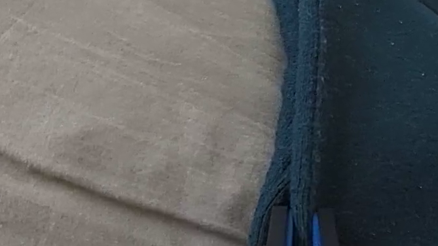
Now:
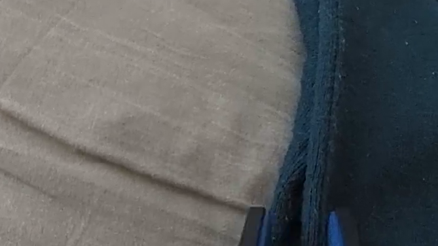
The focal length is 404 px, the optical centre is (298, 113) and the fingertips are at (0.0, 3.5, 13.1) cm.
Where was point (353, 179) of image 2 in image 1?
[340, 191]
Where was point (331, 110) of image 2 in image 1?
[314, 116]
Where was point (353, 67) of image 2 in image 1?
[337, 70]
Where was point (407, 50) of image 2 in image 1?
[393, 52]
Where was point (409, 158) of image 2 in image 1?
[400, 165]
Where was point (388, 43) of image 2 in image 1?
[373, 44]
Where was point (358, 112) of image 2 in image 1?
[343, 117]
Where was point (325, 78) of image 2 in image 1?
[307, 82]
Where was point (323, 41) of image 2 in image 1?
[303, 41]
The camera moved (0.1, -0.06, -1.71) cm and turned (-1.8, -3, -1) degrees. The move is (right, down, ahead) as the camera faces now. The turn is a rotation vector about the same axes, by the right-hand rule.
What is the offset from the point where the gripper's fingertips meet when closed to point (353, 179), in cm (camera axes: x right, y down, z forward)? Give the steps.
Match in image 1: (340, 191)
Lens distortion: small
With the camera's turn undone = (340, 191) rotated by (1.8, 3, 1) degrees = (360, 179)
Parallax in x = 360 − 353 = 7 px, too small to triangulate
Depth by eye ≈ 16.4 cm
Right of the camera = (x − centre x) × depth ÷ focal length = (353 − 298) × 16.4 ÷ 404 = 2.2 cm
Down from the camera = (y − centre y) × depth ÷ focal length = (179 − 113) × 16.4 ÷ 404 = 2.7 cm
Offset = (right, down, depth) − fingertips = (2.2, 2.7, 16.4) − (0.0, 3.5, 13.1) = (2.2, -0.8, 3.3) cm
Between the fingers? no
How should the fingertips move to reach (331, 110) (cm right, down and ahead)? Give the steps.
Match in image 1: (314, 116)
Lens distortion: small
With the camera's turn undone = (314, 116) rotated by (1.8, 3, 1) degrees = (335, 104)
Parallax in y = 104 − 110 = -6 px, too small to triangulate
Depth by eye ≈ 16.5 cm
Right of the camera = (x − centre x) × depth ÷ focal length = (331 − 298) × 16.5 ÷ 404 = 1.3 cm
Down from the camera = (y − centre y) × depth ÷ focal length = (110 − 113) × 16.5 ÷ 404 = -0.1 cm
Offset = (right, down, depth) − fingertips = (1.3, -0.1, 16.5) − (0.0, 3.5, 13.1) = (1.3, -3.6, 3.4) cm
Between the fingers? no
